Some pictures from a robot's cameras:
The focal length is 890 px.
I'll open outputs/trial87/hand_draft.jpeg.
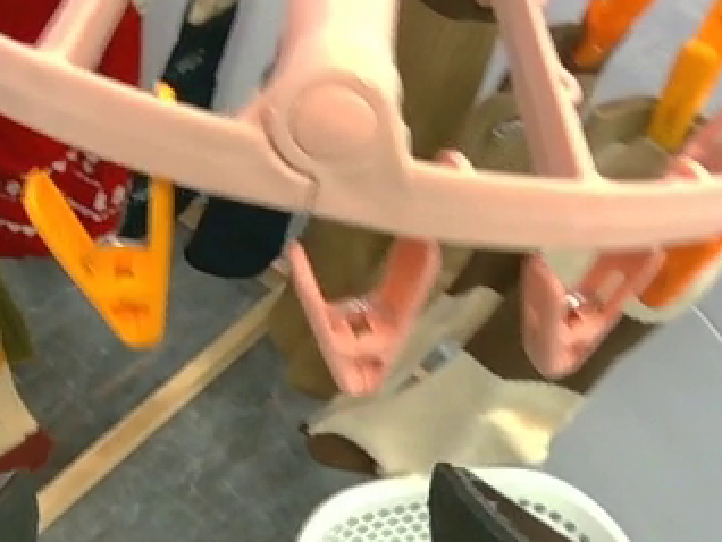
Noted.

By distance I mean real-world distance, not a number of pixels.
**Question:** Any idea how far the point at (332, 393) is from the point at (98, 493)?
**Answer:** ~168 millimetres

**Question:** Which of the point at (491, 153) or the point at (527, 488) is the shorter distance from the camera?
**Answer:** The point at (491, 153)

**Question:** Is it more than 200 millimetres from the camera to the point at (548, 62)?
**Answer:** Yes

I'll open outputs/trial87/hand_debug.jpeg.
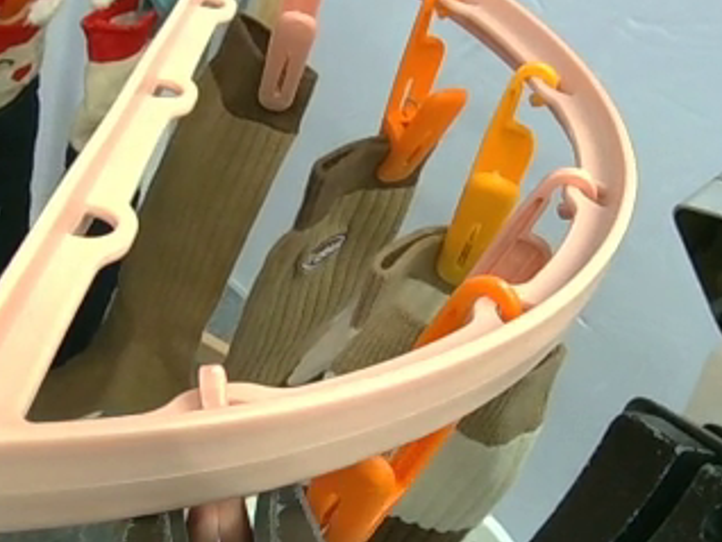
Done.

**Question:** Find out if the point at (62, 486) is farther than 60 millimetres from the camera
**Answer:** Yes

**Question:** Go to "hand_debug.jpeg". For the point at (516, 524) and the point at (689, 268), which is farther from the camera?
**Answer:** The point at (516, 524)

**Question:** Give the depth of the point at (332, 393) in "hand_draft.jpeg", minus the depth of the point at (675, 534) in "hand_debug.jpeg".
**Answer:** 416 millimetres

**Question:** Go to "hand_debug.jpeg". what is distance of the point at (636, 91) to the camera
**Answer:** ~589 millimetres

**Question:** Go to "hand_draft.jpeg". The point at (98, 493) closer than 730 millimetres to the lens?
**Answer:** Yes

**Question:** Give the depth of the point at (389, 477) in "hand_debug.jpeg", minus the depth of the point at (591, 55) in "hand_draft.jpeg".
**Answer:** -273 millimetres

